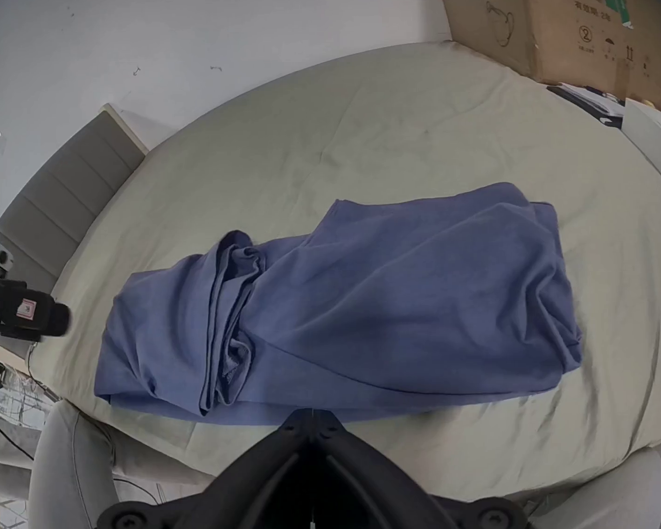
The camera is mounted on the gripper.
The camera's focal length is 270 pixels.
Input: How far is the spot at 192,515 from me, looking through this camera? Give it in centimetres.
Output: The spot at 192,515 sits about 3.5 centimetres away.
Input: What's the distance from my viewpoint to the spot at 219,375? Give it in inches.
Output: That's 6.5 inches.
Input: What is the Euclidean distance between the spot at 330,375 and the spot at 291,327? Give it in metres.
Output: My estimate is 0.041 metres.
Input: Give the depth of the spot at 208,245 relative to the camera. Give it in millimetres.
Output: 296 millimetres from the camera.
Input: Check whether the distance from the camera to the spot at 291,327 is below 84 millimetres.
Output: No.
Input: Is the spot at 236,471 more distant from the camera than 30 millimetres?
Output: Yes.
